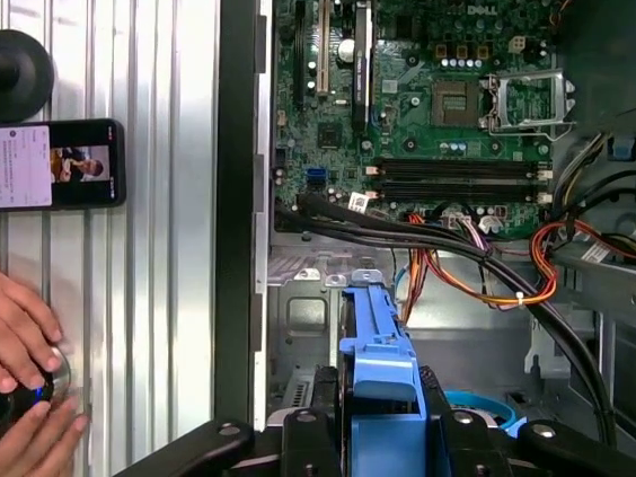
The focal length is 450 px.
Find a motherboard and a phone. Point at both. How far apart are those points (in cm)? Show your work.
Motherboard: pixel (402, 115), depth ≈ 39.3 cm
Phone: pixel (46, 166), depth ≈ 39.8 cm
Offset in the image plane ≈ 32.2 cm
Depth offset = 39.8 − 39.3 = 0.5 cm
Straight-line distance = √(offset in the image plane² + depth offset²) = √(32.2² + 0.5²) = 32.2 cm
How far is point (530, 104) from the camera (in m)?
0.393
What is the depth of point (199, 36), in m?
0.410
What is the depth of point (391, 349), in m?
0.144
